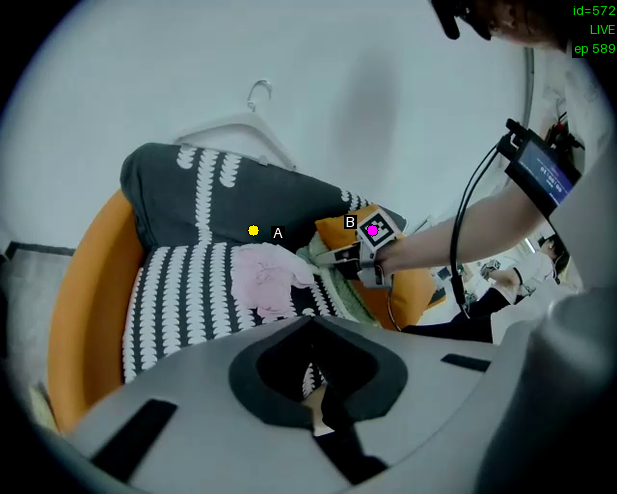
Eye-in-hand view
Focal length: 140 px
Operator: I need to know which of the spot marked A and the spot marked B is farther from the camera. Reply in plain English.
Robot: Looking at the spot marked A and the spot marked B, the one further back is the spot marked A.
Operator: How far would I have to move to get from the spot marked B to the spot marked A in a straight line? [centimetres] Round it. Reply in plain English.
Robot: The spot marked B and the spot marked A are 40 centimeters apart.
